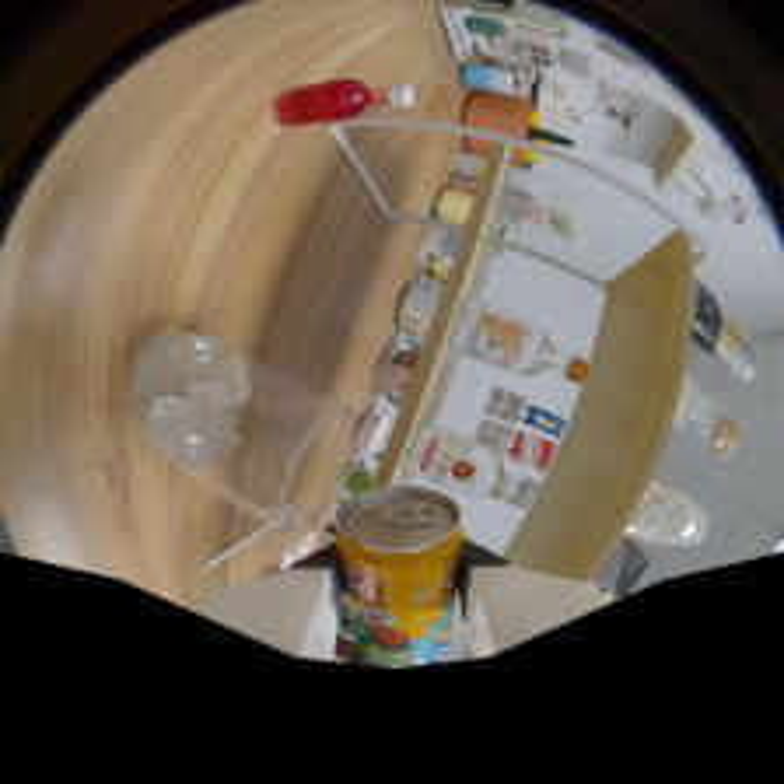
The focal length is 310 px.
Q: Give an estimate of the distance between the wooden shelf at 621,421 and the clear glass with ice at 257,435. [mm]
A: 260 mm or so.
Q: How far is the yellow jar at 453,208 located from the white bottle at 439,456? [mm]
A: The distance is about 556 mm.
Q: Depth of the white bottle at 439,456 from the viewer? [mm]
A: About 193 mm.
